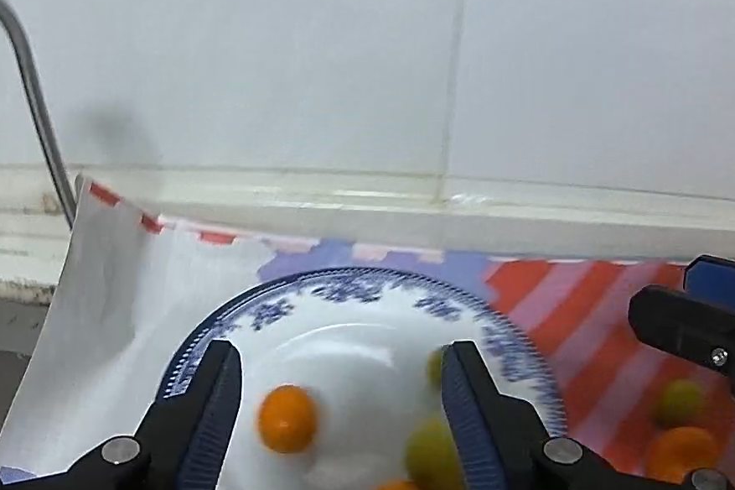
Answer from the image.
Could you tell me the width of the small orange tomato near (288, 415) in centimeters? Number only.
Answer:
2.9
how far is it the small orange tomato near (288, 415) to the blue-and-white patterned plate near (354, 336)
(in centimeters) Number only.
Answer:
8.1
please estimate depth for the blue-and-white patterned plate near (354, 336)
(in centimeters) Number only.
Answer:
30.7
